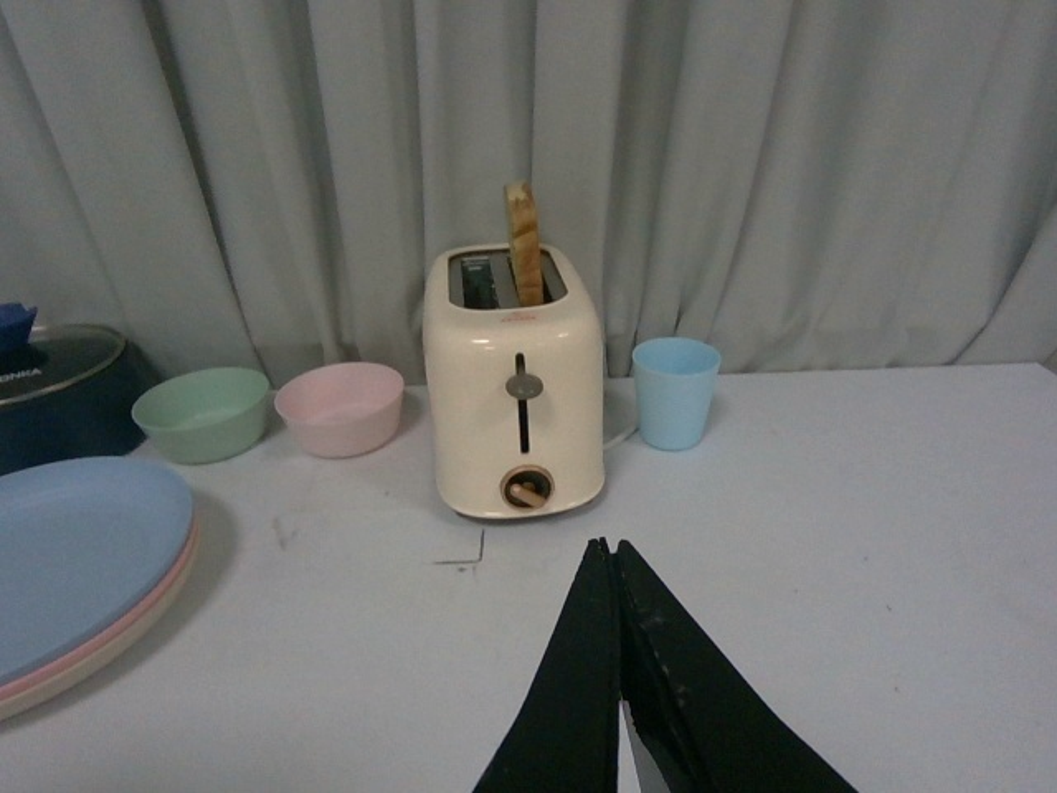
I'd like to know which is nearer the camera: the green bowl or the blue cup.
blue cup
Does the toaster measure wider than 9 centimeters across?
Yep
Kindly provide the distance between the blue cup at (663,397) and the green bowl at (210,400). Give it in cm. Number only.
44.6
Let's figure out how wide the blue cup is. Give it in cm. Number only.
6.5
What's your best estimate of how long the blue cup is, in cm? Number only.
10.5
